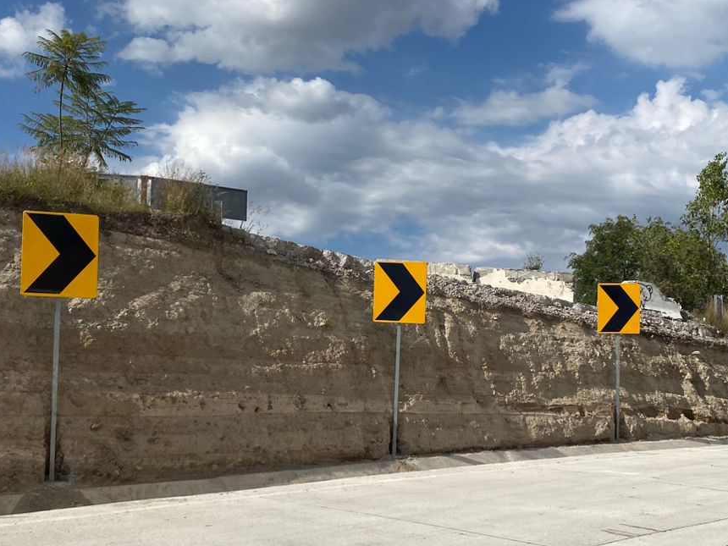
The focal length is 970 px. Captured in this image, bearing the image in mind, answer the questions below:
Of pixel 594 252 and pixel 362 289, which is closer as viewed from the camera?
pixel 362 289

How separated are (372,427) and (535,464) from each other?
2505 mm

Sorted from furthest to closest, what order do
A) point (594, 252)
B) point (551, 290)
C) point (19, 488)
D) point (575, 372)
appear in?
1. point (594, 252)
2. point (551, 290)
3. point (575, 372)
4. point (19, 488)

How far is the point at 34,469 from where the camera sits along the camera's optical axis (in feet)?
36.8

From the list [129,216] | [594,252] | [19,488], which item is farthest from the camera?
[594,252]

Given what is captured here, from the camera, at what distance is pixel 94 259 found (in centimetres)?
1151

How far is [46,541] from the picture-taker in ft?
26.9

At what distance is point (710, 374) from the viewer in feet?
68.5

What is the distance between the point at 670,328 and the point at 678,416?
7.49ft

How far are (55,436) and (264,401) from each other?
3.04 m

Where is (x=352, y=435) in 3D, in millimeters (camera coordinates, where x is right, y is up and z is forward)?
(-161, -2364, 14118)

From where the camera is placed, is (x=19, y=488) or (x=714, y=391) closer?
(x=19, y=488)

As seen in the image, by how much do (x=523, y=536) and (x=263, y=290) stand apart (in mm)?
7274

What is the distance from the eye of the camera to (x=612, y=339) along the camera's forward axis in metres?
19.2

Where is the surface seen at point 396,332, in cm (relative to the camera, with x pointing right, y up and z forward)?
(51, -92, 1509)

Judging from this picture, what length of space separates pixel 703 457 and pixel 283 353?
6.99 m

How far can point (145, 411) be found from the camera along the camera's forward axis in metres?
12.2

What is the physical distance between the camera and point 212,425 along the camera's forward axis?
41.8 ft

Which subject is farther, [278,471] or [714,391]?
[714,391]

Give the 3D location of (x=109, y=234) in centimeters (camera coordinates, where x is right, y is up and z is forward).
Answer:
(-332, 49, 1342)

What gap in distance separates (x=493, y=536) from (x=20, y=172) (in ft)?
27.3

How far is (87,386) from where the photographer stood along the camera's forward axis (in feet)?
39.4

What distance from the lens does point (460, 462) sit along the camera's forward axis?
1454 centimetres
